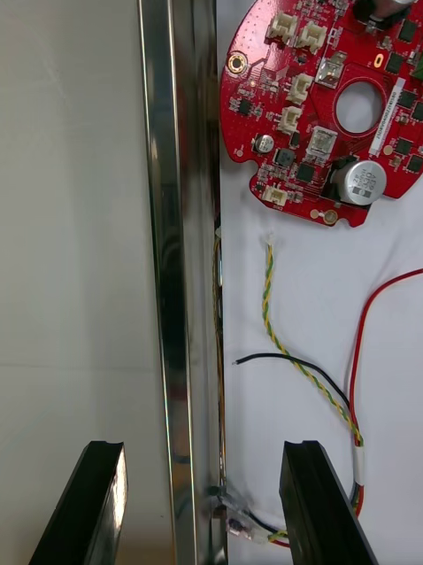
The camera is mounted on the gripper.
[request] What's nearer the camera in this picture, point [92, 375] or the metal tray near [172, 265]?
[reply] metal tray near [172, 265]
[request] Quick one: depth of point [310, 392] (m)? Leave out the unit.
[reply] 0.172
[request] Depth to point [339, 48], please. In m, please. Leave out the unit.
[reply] 0.125
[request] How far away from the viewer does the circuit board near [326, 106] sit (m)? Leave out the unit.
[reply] 0.132
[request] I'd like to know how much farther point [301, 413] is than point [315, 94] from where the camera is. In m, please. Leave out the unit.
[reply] 0.045
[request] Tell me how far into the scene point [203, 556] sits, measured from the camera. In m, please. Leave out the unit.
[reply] 0.179
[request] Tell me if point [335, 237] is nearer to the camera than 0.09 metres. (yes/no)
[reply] no
